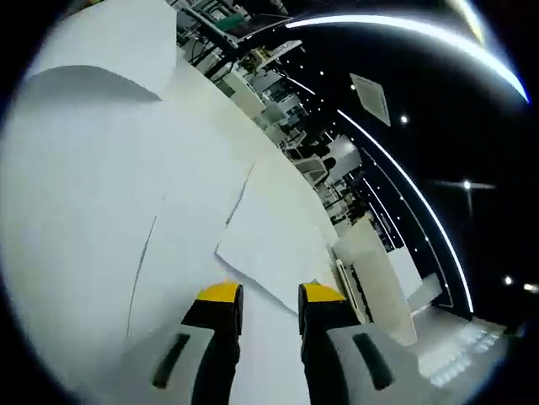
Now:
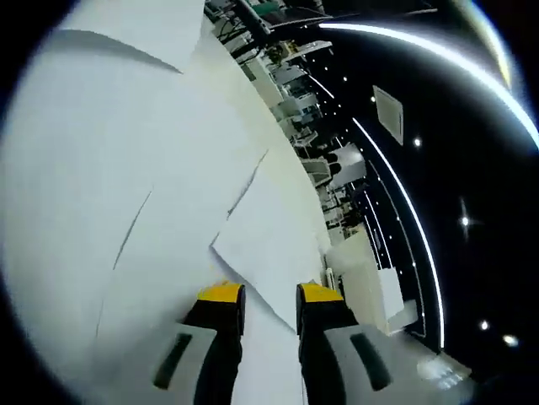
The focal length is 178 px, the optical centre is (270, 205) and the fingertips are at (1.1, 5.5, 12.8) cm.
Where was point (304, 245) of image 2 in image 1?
[308, 243]
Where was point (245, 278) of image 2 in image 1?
[251, 278]
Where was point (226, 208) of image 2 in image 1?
[224, 220]
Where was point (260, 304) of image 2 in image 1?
[269, 299]
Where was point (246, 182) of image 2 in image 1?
[238, 195]
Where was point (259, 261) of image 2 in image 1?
[263, 262]
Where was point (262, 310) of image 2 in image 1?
[272, 305]
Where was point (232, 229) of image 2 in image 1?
[233, 237]
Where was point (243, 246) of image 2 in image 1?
[246, 251]
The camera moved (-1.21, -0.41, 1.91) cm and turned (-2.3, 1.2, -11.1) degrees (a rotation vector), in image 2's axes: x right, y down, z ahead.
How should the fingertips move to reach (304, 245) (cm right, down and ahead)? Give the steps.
Match in image 1: (308, 243)
Lens distortion: small
Corrected for the turn = (308, 243) rotated by (2.3, -1.2, 11.1) degrees = (297, 242)
Disparity in x = 297 − 304 = -7 px, too small to triangulate
Depth by eye ≈ 33.3 cm
Right of the camera ≈ 6.6 cm
Down from the camera ≈ 7.9 cm
Offset = (right, down, depth) − fingertips = (6.6, 7.9, 33.3) − (1.1, 5.5, 12.8) = (5.5, 2.4, 20.5) cm
Between the fingers? no
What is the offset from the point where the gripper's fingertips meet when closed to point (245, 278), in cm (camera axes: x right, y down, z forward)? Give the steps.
Match in image 1: (251, 278)
Lens distortion: too large to triangulate
Depth by eye ≈ 13.3 cm
Right of the camera ≈ -2.0 cm
Down from the camera ≈ 5.9 cm
Offset = (right, down, depth) − fingertips = (-2.0, 5.9, 13.3) − (1.1, 5.5, 12.8) = (-3.1, 0.4, 0.5) cm
Between the fingers? maybe
